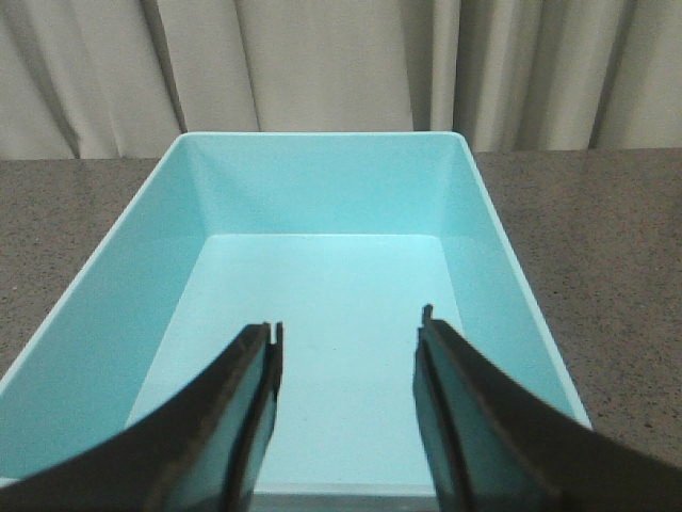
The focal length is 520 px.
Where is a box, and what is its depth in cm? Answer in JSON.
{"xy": [325, 234], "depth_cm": 48.6}
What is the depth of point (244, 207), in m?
0.474
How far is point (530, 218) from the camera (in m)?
0.514
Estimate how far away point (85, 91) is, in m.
0.592
